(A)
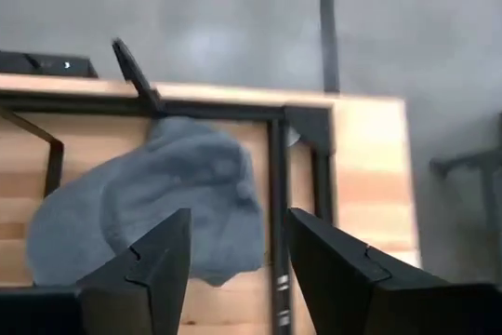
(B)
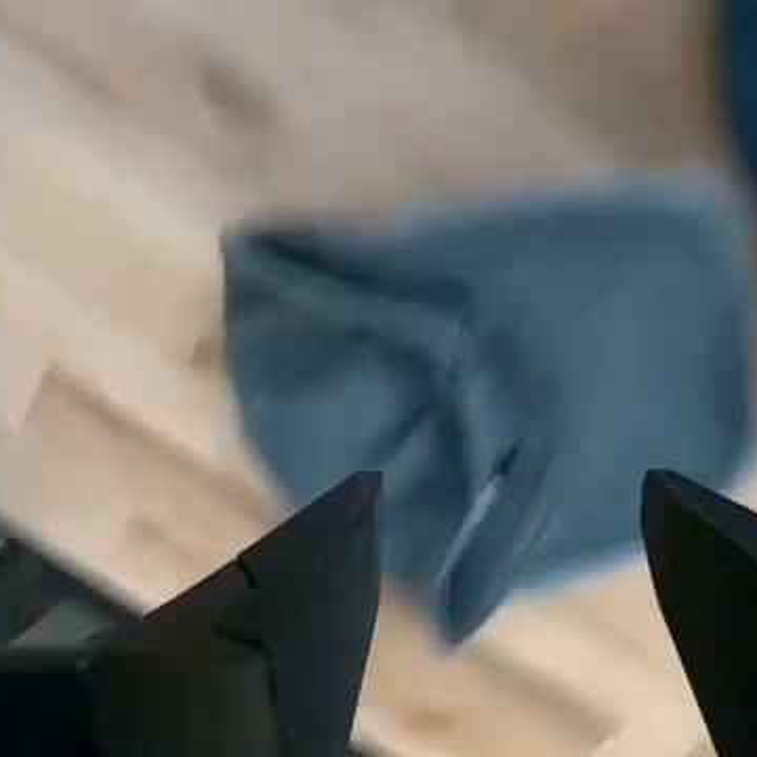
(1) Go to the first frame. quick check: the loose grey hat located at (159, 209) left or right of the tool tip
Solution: Left
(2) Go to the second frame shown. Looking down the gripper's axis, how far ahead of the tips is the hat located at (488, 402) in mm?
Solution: 169mm
